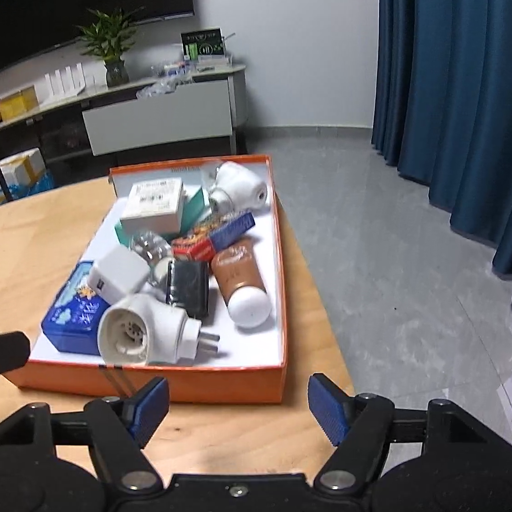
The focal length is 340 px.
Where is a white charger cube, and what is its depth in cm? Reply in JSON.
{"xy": [118, 273], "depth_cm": 25.7}
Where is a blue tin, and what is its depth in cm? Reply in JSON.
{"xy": [75, 316], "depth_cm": 25.7}
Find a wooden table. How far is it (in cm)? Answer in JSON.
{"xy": [9, 254], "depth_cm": 40.7}
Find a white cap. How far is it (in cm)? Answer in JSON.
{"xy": [248, 307], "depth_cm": 26.4}
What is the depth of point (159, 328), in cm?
23.0
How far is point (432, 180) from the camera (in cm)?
113.2
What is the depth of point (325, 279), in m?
0.898
